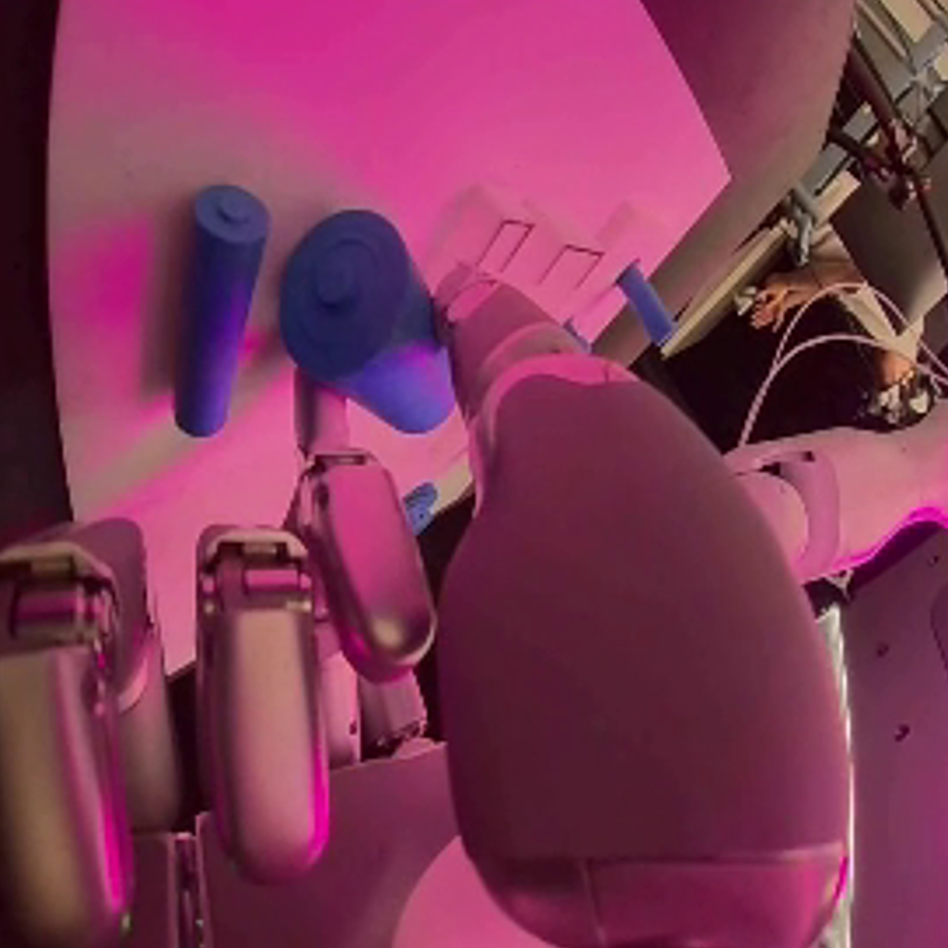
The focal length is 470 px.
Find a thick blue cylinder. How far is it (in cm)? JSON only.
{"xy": [229, 225], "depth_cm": 7.2}
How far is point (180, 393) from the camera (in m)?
0.096
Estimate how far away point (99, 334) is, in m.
0.081
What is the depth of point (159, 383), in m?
0.103
